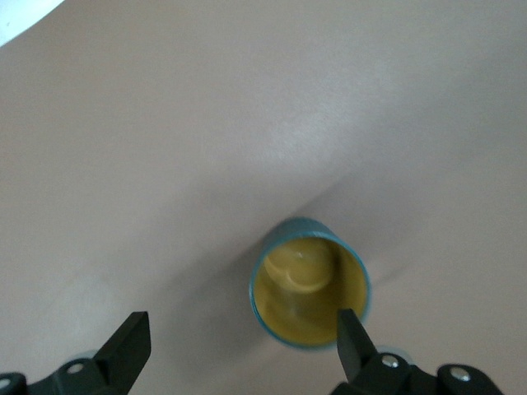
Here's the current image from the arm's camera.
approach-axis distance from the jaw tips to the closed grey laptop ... can't see any closed grey laptop
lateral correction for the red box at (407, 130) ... no red box in this image
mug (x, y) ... (310, 281)
